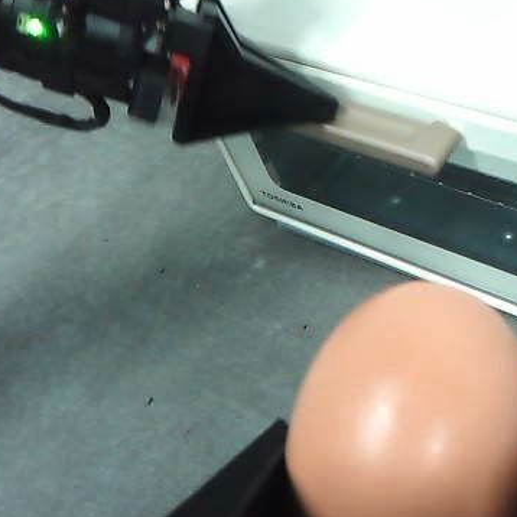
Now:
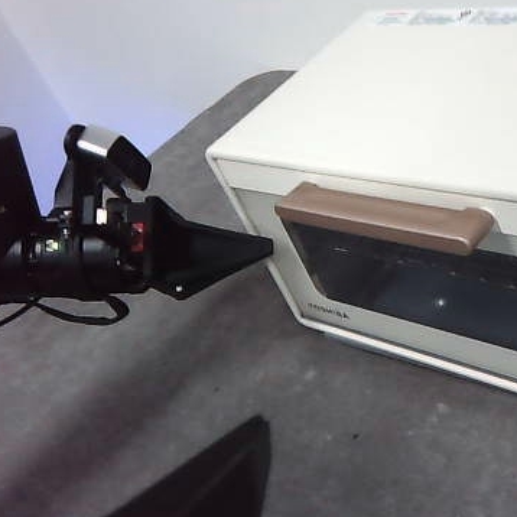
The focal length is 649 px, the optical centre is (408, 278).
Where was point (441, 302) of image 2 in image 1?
[395, 200]
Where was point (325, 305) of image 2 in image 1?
[279, 194]
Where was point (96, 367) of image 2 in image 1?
[32, 239]
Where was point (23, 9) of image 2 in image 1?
out of view
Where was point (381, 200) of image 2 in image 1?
[350, 97]
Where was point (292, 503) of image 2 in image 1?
[240, 386]
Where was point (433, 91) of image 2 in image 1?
out of view
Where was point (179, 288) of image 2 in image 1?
moved
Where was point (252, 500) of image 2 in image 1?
on the gripper
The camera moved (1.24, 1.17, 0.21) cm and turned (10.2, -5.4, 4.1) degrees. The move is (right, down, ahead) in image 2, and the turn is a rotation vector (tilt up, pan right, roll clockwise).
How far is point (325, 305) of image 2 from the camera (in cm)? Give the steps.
Match in image 1: (279, 194)
Lens distortion: small
Without the rotation = (279, 194) rotated by (-10.2, 5.4, -4.1) degrees = (341, 317)
Parallax in x = 341 - 325 = 16 px
Pixels from centre = 341 - 408 = -67 px
Depth = (focal length · move right - pixels from centre · move ahead) / parallax = (649 · 1.24 - (-67) · 0.21) / 16 = (804.76 - (-14.07)) / 16 = 818.83 / 16 = 51.2 cm
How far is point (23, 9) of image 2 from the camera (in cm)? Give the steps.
Match in image 1: out of view, so can't triangulate
Depth by eye ≈ 119.2 cm
